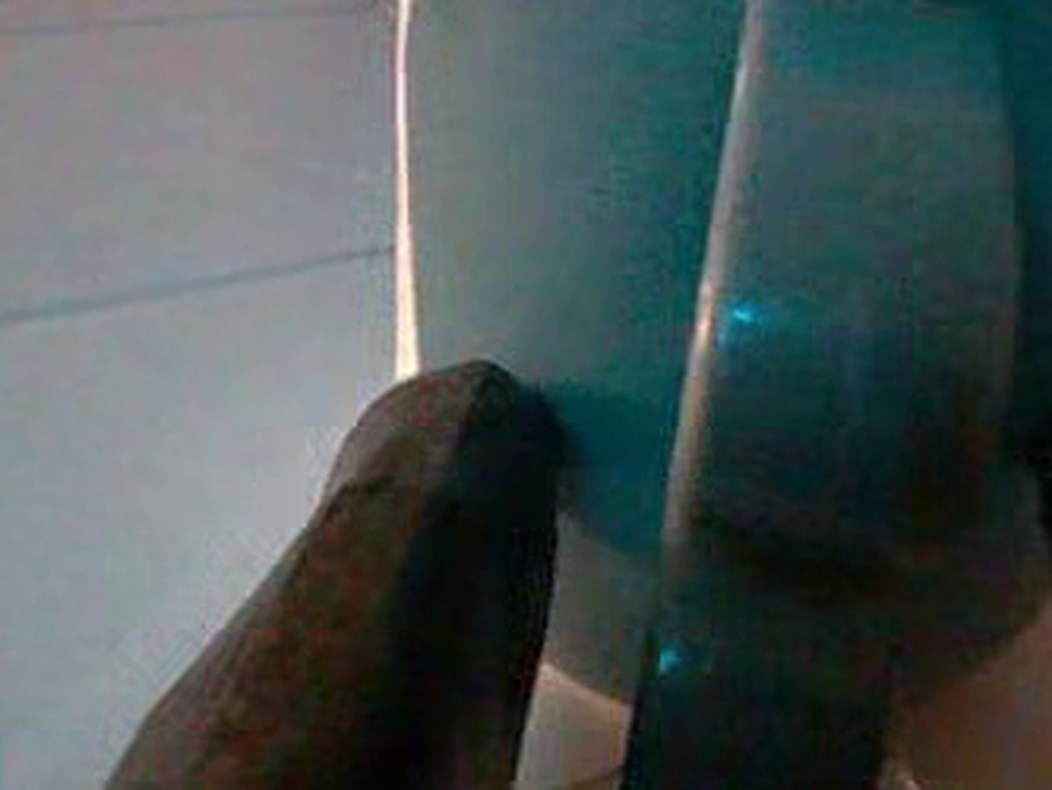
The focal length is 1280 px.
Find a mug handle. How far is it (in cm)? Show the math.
Pixel: (848, 383)
Opposite edges: (683, 406), (995, 455)
Size in pixels = √((995 - 683)² + (455 - 406)²) = 316 px
Actual size ≈ 1.7 cm
Depth = focal length · actual size / size in pixels = 1280 · 1.7 / 316 = 6.9 cm
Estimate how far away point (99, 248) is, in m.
0.174
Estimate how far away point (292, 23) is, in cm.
24.7
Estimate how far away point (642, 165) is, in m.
0.084
